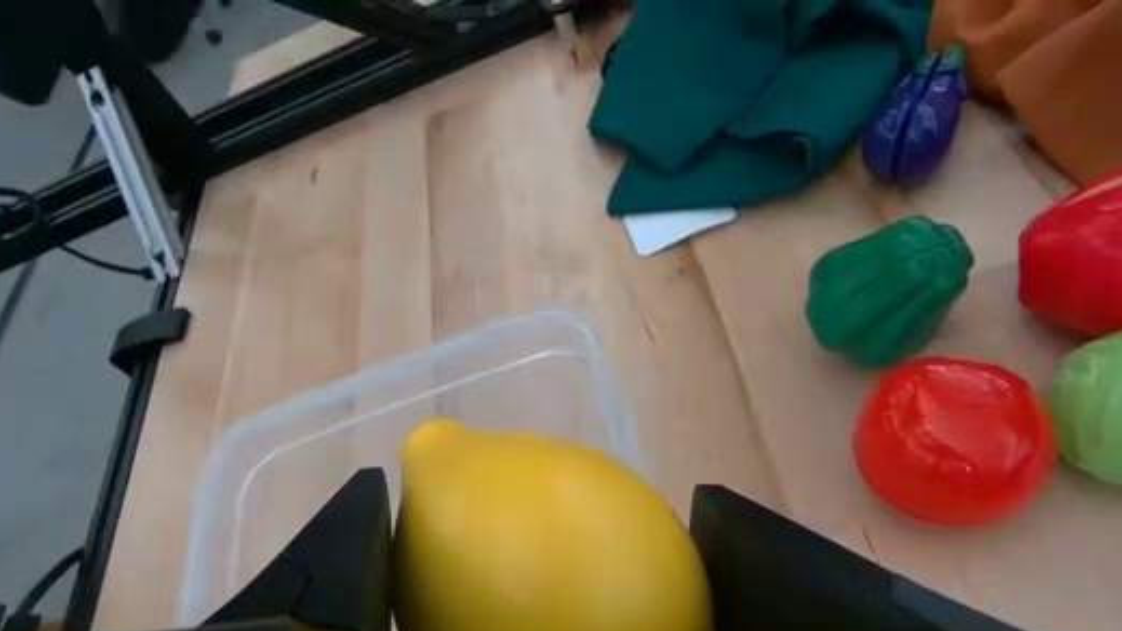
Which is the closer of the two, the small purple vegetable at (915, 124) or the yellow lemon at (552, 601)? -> The yellow lemon, I think.
